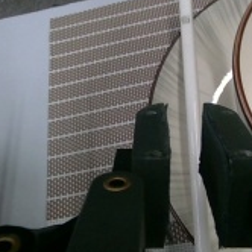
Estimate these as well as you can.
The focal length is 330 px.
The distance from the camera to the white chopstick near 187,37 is 18 cm.
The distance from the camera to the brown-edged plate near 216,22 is 18 cm.
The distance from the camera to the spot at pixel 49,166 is 21 cm.
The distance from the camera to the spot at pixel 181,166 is 16 cm.
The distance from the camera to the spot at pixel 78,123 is 21 cm.
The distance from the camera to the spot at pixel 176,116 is 17 cm.
